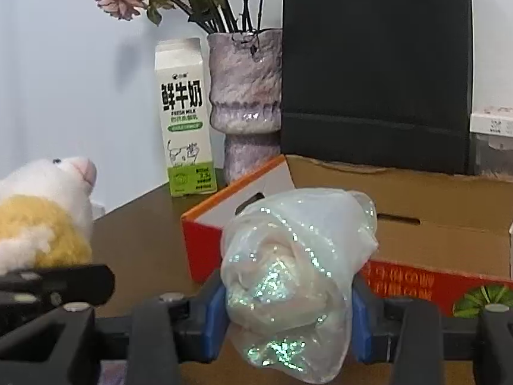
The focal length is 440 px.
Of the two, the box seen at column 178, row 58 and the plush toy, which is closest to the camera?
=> plush toy
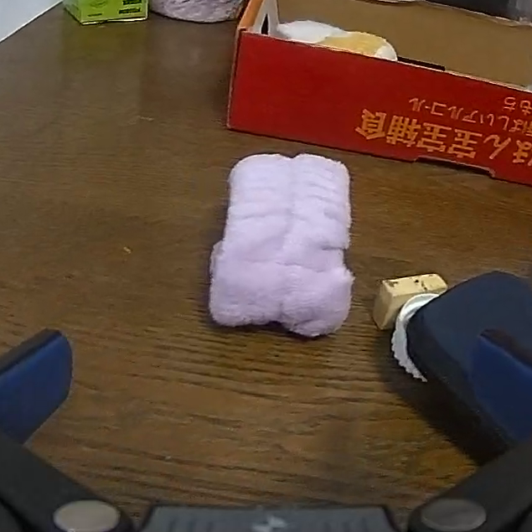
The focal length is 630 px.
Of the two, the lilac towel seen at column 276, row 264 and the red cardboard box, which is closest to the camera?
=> lilac towel
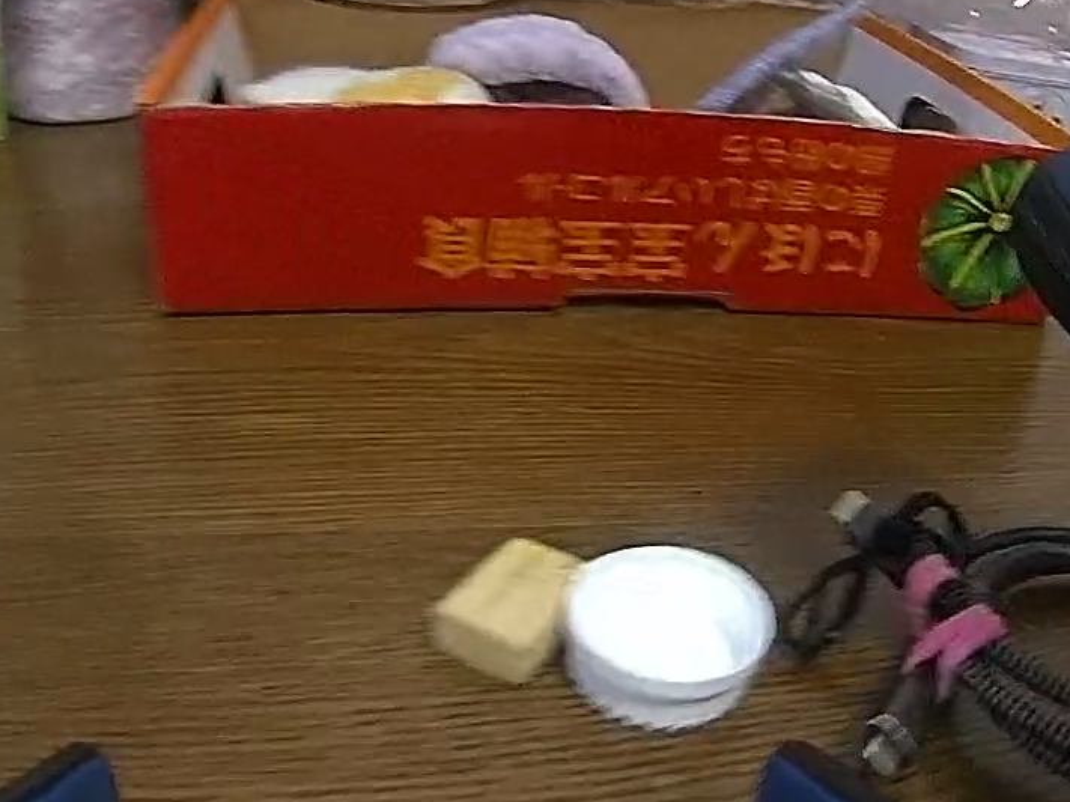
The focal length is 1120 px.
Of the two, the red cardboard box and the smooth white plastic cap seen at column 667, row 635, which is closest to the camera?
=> smooth white plastic cap
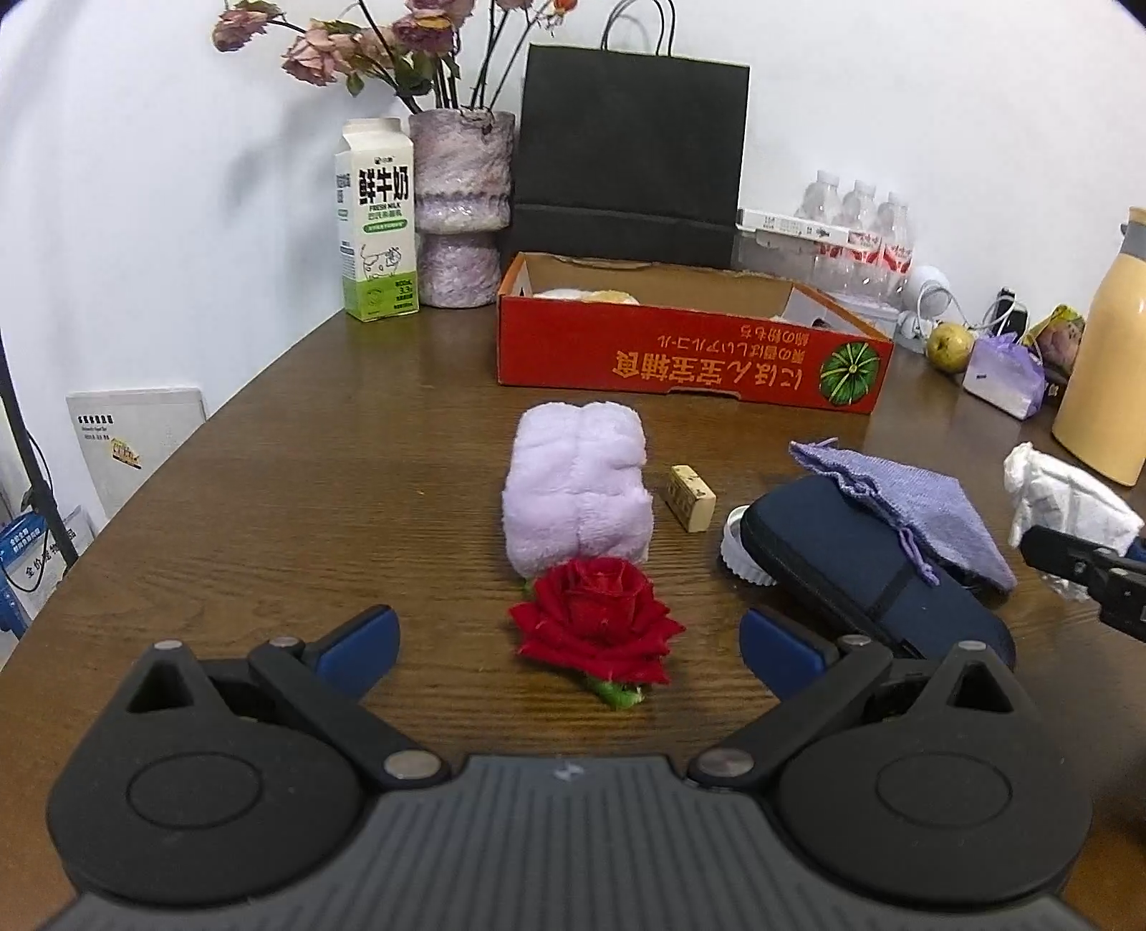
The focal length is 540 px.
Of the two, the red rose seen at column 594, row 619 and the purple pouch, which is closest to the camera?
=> red rose
